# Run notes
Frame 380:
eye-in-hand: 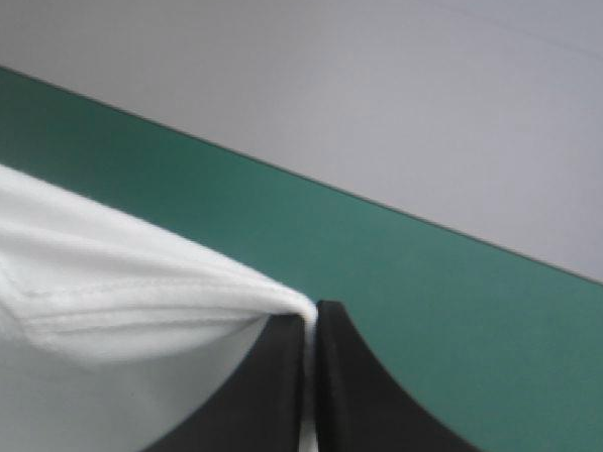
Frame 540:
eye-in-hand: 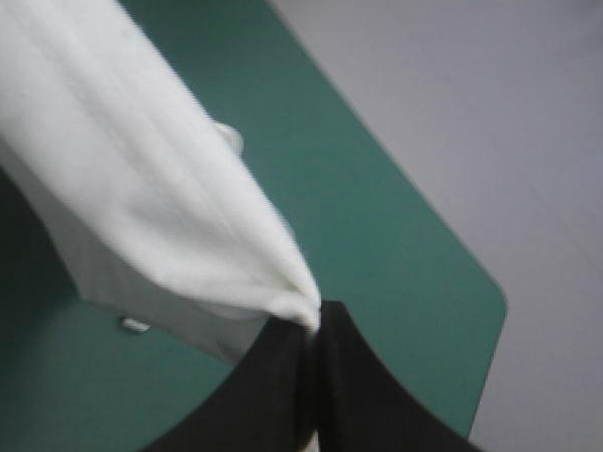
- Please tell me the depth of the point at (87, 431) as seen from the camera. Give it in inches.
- around 15.4 inches
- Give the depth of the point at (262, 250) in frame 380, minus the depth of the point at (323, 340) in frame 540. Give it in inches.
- 11.0 inches
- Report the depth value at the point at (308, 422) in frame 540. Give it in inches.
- around 4.4 inches
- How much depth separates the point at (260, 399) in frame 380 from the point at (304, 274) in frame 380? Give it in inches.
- around 11.6 inches
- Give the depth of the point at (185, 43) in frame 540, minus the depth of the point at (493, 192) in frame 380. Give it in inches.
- 4.1 inches
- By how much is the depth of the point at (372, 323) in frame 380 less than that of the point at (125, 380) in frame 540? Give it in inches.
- 2.1 inches
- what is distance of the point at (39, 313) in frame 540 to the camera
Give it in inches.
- around 15.3 inches
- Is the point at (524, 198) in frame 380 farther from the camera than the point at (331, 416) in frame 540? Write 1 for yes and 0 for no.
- 1
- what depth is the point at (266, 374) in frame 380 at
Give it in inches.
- around 3.4 inches
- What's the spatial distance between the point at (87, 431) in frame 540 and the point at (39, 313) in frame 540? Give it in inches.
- around 3.8 inches
